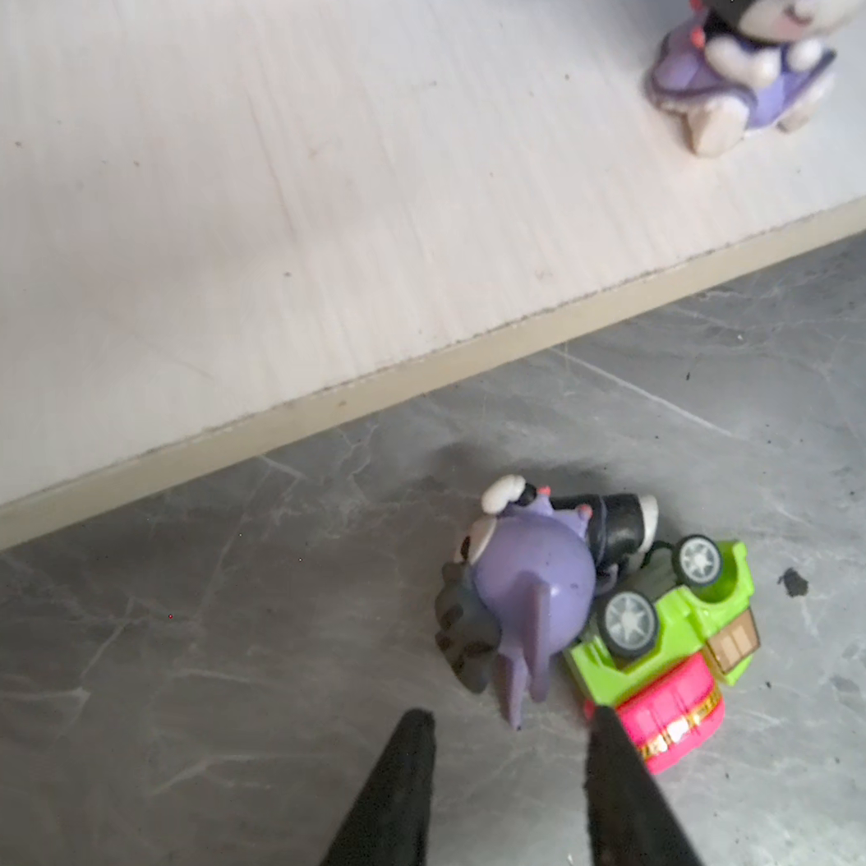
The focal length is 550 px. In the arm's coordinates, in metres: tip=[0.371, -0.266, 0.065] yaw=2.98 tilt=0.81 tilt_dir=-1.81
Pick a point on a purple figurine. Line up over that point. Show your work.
Purple figurine: pixel (739, 75)
Going straight down, the gripper lands at: (489, 705)
Offset right in the image: about 0.041 m
Offset up in the image: about 0.105 m
Image right, in the arm's axes = (cos(yaw), sin(yaw)) = (cos(2.98), sin(2.98)) = (-0.987, 0.161)
Image up, in the arm's axes = (-sin(yaw), cos(yaw)) = (-0.161, -0.987)
Move = offset right * image right + offset up * image up = 0.041 * (-0.987, 0.161) + 0.105 * (-0.161, -0.987) = (-0.057, -0.097) m
Target = tip + move = (0.371, -0.266) + (-0.057, -0.097) = (0.314, -0.363) m
Length of the move = sqrt((-0.057)^2 + (-0.097)^2) = 0.113 m
Lined up already (within 0.02 m)? 0.113 >= 0.02, so no
